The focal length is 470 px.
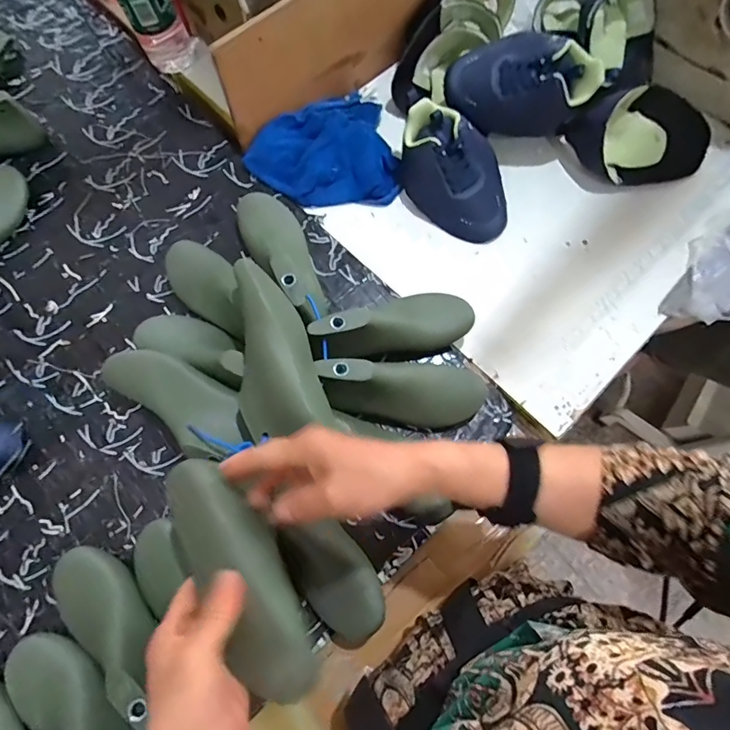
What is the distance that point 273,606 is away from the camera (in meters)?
0.31

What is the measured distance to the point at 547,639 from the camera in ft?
0.86

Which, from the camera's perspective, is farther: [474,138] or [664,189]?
[664,189]

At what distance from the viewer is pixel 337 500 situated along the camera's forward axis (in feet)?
1.00

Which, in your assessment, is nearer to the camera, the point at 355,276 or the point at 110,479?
the point at 110,479

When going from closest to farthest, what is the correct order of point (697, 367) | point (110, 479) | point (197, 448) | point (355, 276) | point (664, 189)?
point (197, 448) → point (110, 479) → point (355, 276) → point (664, 189) → point (697, 367)

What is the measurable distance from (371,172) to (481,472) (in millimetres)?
460

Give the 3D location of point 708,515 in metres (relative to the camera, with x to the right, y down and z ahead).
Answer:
(0.207, 0.091, 0.282)

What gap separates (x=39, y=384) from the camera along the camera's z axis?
52.8 cm

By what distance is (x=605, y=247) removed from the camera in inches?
24.36

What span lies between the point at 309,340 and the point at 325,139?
303 millimetres

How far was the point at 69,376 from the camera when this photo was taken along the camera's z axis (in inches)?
20.90

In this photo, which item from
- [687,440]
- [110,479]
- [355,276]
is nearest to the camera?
[110,479]

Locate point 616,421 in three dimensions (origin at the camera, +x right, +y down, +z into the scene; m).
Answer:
(0.714, 0.160, 1.322)

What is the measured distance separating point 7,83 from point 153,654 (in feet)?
2.58

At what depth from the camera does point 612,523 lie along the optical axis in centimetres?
30.6

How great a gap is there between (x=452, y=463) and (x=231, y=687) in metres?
0.20

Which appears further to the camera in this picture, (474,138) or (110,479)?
(474,138)

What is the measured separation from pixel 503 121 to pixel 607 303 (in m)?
0.28

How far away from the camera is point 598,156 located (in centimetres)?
62.3

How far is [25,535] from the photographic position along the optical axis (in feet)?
1.57

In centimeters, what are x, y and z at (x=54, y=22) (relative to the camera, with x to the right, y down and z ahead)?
(-46.4, -51.2, 69.7)

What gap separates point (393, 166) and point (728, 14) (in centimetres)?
42.6
